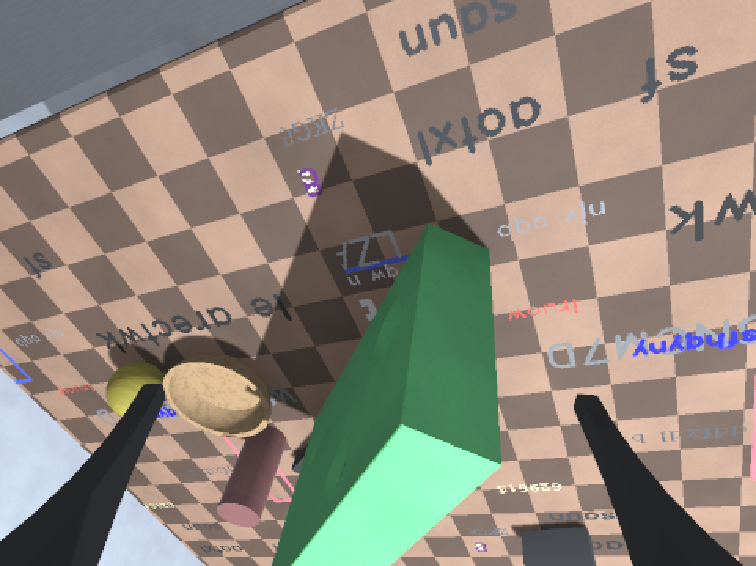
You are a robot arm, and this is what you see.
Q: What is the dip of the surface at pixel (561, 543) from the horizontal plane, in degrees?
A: 90 degrees
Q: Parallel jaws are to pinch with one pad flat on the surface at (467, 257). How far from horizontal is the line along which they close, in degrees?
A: 0 degrees
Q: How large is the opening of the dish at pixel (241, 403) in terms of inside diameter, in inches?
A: 3 in
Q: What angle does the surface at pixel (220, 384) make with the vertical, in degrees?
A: 90 degrees
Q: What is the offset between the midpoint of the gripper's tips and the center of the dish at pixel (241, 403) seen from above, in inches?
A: 9 in
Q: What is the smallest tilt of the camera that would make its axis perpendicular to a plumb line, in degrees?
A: 52 degrees
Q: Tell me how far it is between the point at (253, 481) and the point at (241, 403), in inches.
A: 2 in
